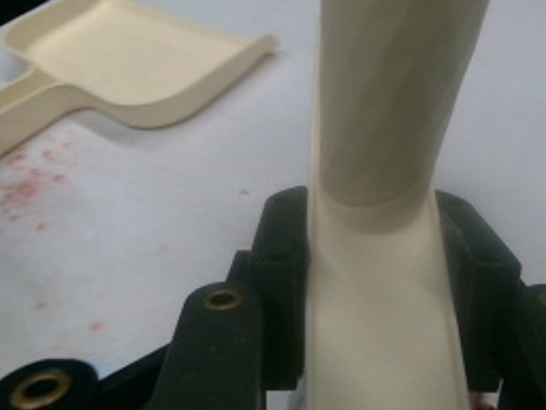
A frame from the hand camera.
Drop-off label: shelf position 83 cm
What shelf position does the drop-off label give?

The label gives a shelf position of 83 cm.

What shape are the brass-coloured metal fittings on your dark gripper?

They are round rings with a hole in the middle.

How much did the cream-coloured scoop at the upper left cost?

Can't tell from a photo.

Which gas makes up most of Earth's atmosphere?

Nitrogen

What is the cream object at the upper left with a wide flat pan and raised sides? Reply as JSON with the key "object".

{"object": "dustpan"}

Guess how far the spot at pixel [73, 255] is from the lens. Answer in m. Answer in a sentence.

The z-distance from the camera to the spot at pixel [73, 255] is 0.214 m.

